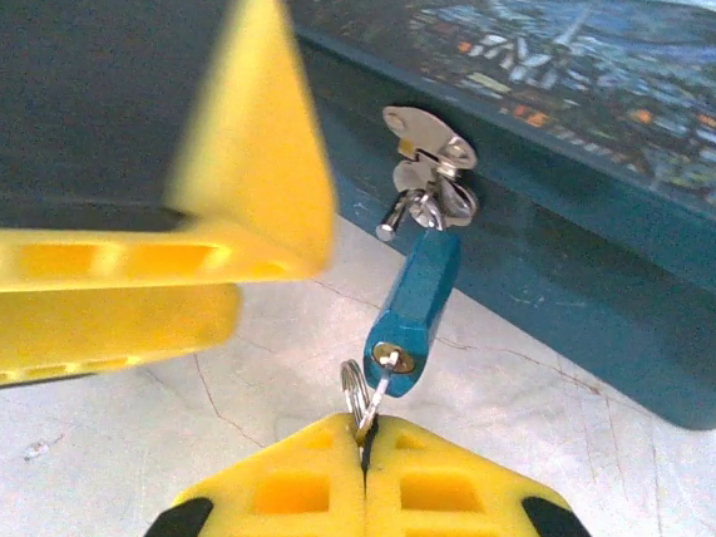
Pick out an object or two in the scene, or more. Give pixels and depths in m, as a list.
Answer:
- inserted key (389,363): 0.090 m

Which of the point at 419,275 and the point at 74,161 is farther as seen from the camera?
the point at 419,275

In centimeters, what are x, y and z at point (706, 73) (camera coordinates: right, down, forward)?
(6.0, -3.3, 8.3)

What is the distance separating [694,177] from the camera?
7.3cm

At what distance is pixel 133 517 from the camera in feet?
0.433

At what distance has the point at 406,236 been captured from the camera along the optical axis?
148 millimetres

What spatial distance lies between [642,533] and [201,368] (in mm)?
124

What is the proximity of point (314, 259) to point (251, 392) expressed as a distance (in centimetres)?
8.5

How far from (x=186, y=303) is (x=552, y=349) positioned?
3.88 inches

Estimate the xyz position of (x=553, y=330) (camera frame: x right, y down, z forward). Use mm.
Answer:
(51, 16, 130)

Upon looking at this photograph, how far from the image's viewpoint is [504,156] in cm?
8.8

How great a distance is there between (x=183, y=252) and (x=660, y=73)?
0.084 m

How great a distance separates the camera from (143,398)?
149mm

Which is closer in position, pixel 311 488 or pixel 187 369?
pixel 311 488

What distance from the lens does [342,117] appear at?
0.121 m

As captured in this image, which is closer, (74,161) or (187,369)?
(74,161)

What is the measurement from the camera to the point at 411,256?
0.103 m

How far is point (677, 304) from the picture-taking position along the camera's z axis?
0.299ft
